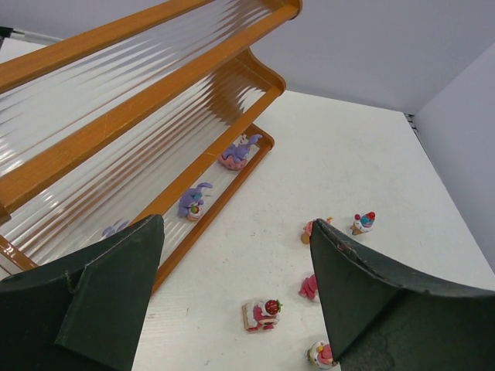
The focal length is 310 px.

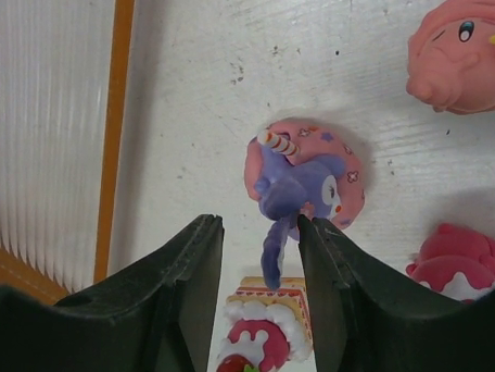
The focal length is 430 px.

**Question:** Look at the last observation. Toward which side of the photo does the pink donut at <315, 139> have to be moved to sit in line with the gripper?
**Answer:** left

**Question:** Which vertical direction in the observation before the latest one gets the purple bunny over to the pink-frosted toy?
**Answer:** down

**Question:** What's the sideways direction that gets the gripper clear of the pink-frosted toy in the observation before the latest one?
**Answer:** left

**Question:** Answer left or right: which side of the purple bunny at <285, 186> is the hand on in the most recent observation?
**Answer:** left

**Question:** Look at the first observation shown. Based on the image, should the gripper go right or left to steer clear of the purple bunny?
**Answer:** right

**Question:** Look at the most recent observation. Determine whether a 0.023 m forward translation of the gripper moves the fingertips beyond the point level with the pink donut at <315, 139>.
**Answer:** No.

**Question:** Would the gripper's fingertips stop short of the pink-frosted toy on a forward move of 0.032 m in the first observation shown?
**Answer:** Yes.

